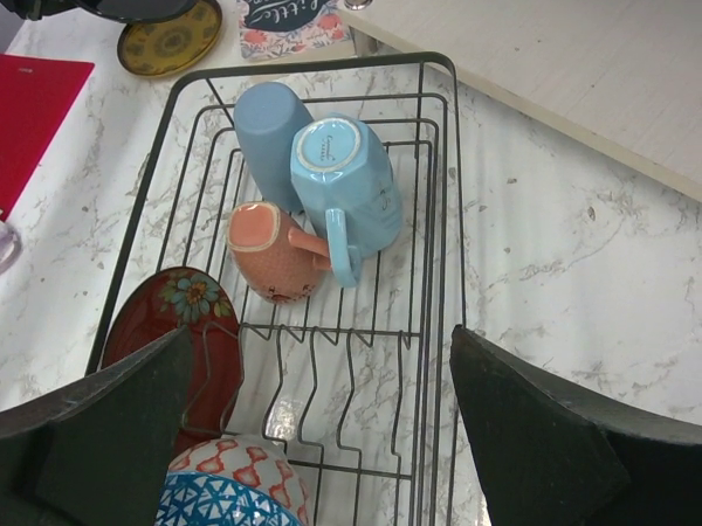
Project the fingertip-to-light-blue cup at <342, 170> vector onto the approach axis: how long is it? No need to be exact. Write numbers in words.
seven inches
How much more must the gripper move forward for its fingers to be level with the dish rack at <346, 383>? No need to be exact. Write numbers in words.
four inches
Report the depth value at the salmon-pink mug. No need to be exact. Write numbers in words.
fourteen inches
